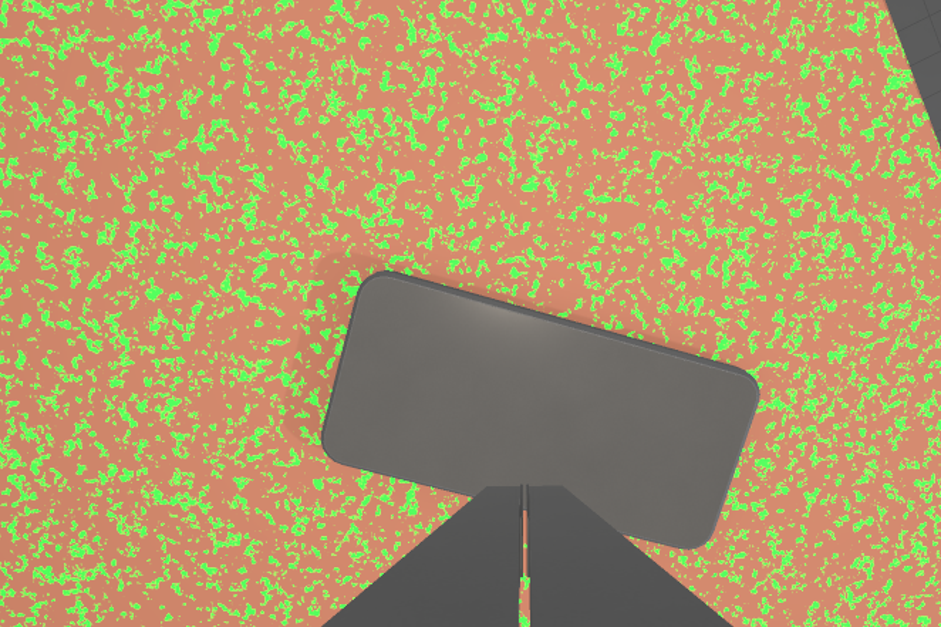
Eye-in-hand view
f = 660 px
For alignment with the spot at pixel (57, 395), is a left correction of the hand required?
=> yes
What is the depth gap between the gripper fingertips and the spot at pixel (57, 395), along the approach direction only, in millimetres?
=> approximately 99 millimetres
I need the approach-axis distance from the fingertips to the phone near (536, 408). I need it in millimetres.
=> approximately 94 millimetres
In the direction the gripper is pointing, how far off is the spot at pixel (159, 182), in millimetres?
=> approximately 100 millimetres
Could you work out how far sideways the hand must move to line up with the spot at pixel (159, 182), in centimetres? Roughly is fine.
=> left: 13 centimetres
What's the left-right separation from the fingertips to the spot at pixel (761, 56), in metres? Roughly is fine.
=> right: 0.09 metres
